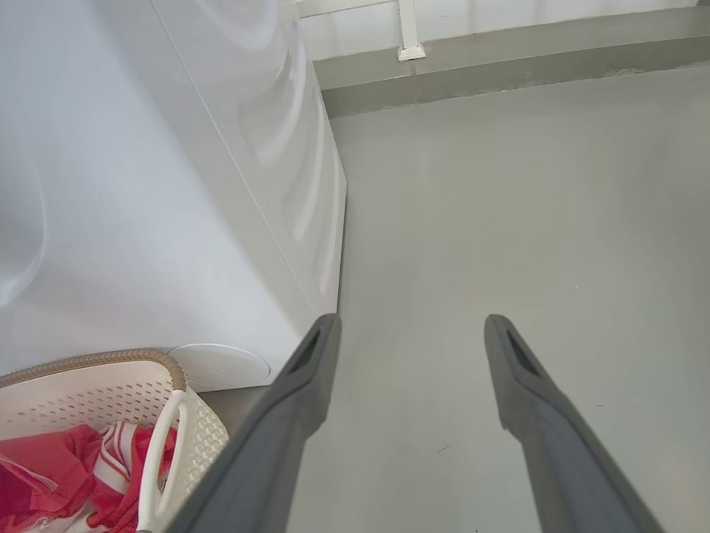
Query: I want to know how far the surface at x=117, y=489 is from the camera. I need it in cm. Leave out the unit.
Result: 39.3
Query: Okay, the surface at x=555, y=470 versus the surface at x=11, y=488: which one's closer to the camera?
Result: surface at x=555, y=470
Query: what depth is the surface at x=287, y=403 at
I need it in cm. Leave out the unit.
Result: 7.8
